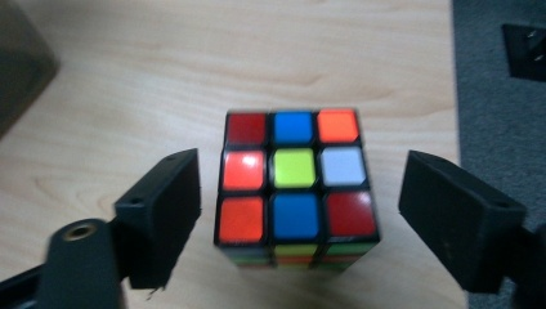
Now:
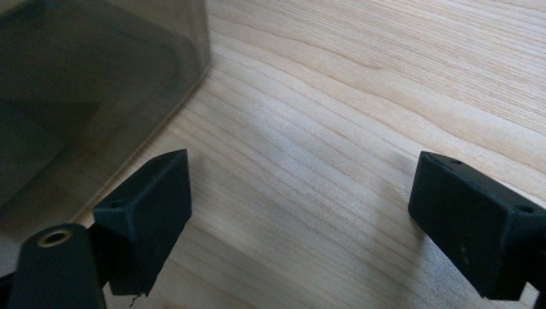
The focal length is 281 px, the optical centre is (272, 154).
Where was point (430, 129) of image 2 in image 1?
[184, 70]
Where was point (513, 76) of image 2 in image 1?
[236, 34]
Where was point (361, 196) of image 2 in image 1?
[141, 110]
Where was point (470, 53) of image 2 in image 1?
[215, 26]
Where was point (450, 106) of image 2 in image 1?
[197, 56]
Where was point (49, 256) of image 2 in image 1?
on the gripper
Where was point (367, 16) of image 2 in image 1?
[158, 18]
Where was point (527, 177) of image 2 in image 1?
[230, 81]
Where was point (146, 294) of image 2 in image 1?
on the gripper
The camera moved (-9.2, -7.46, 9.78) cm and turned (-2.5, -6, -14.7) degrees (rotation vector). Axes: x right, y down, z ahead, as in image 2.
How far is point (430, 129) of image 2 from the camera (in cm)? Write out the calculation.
Same point in image 1: (184, 70)
Lens distortion: small
Corrected for the turn = (184, 70) rotated by (2.5, 6, 14.7) degrees = (239, 43)
Disparity in x = 239 − 430 = -191 px
Pixels from centre = 239 − 272 = -33 px
Depth = (focal length × move right − pixels from centre × move ahead) ÷ disparity = (281 × (-9.2) − (-33) × 9.78) ÷ (-191) = (-2585.2 − (-322.74)) ÷ (-191) = -2262.46 ÷ (-191) = 11.8 cm
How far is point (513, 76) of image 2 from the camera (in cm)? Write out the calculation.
Same point in image 1: (236, 34)
Lens distortion: small
Corrected for the turn = (236, 34) rotated by (2.5, 6, 14.7) degrees = (299, 18)
Disparity in x = 299 − 513 = -214 px
Pixels from centre = 299 − 272 = 27 px
Depth = (focal length × move right − pixels from centre × move ahead) ÷ disparity = (281 × (-9.2) − 27 × 9.78) ÷ (-214) = (-2585.2 − 264.06) ÷ (-214) = -2849.26 ÷ (-214) = 13.3 cm
